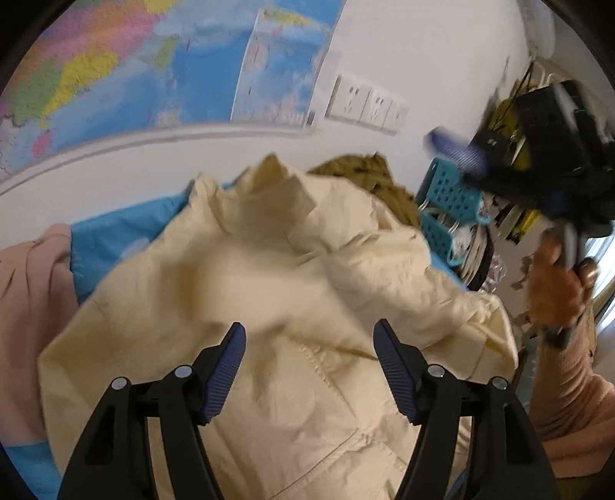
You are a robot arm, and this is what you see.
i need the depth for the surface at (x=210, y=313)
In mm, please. 200 mm
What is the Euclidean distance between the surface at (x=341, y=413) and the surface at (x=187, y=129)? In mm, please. 364 mm
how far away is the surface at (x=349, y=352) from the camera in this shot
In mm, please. 225 mm
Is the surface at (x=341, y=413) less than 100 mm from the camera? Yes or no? No
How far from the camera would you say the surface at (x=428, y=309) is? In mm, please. 268 mm
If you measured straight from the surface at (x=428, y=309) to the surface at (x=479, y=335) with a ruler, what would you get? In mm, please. 93 mm
